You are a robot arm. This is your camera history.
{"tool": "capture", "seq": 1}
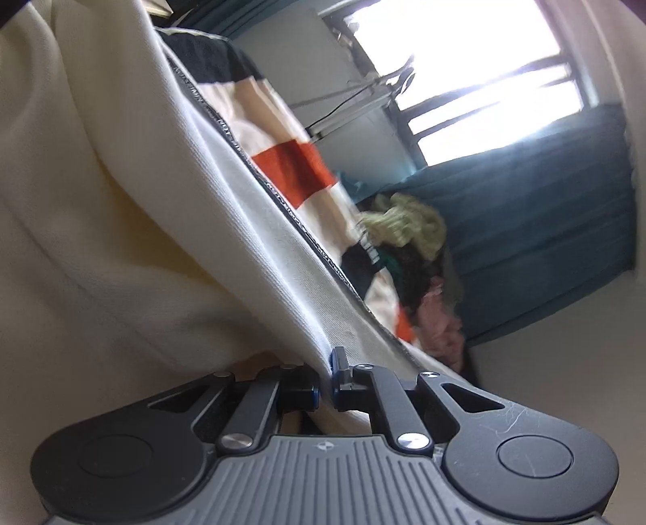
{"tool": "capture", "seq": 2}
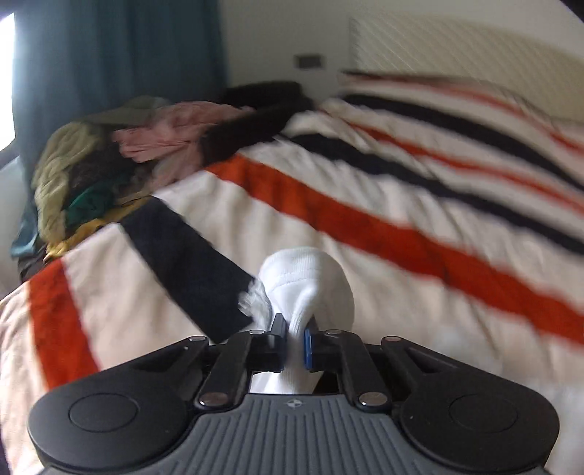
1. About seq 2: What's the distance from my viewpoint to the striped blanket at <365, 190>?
It's about 0.41m away.
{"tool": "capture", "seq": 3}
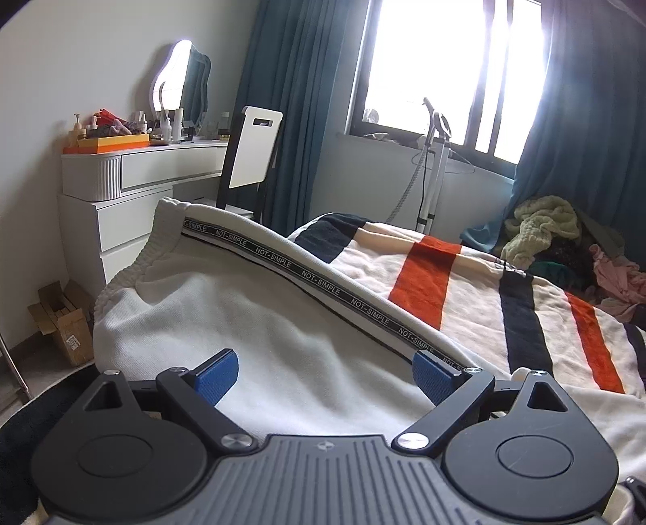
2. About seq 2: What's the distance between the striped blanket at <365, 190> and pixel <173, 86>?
It comes to 1.58m.
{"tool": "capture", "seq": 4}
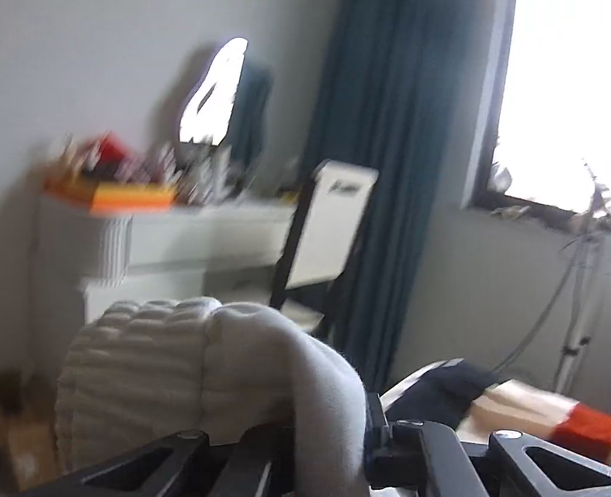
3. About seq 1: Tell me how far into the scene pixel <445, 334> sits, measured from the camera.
1.48m or so.
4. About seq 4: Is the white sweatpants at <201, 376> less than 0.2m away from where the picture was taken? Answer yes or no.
yes
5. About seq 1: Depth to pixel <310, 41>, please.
I'd estimate 1.21m.
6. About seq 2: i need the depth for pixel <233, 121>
I'd say 0.96m.
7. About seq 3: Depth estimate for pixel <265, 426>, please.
0.18m, roughly.
